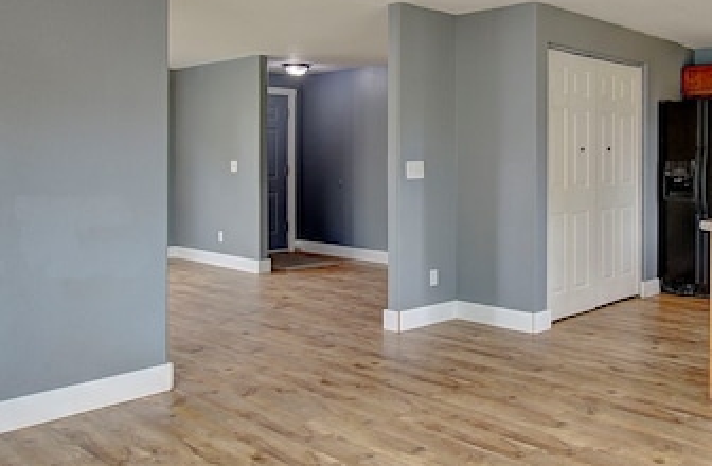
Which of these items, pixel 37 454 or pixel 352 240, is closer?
pixel 37 454

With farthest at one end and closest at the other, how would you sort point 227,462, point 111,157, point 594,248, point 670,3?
point 594,248 → point 670,3 → point 111,157 → point 227,462

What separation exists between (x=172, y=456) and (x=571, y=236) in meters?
3.30

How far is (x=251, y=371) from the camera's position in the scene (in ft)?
14.3

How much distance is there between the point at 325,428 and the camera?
11.1 ft

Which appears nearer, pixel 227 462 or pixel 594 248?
pixel 227 462

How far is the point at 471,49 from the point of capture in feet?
17.1

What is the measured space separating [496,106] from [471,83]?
0.31 metres

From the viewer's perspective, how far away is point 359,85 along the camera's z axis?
873 cm

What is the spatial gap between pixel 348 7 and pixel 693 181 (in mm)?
3299

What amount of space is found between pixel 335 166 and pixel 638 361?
18.5 ft

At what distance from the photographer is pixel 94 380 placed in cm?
381

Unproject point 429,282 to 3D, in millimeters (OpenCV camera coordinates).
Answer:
(563, 369, 5317)

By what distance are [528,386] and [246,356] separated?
1.82m

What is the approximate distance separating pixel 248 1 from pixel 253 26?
0.99m

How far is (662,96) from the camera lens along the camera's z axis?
239 inches

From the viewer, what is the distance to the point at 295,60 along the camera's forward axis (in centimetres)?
800

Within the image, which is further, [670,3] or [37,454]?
[670,3]

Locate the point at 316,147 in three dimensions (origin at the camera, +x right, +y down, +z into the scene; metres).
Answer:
(-0.48, -1.15, 9.50)

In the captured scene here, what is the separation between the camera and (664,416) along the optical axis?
129 inches

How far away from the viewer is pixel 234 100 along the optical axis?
26.7 ft

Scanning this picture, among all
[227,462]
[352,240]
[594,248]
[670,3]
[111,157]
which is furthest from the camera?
[352,240]

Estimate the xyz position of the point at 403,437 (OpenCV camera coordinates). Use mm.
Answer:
(227, 904, 3224)
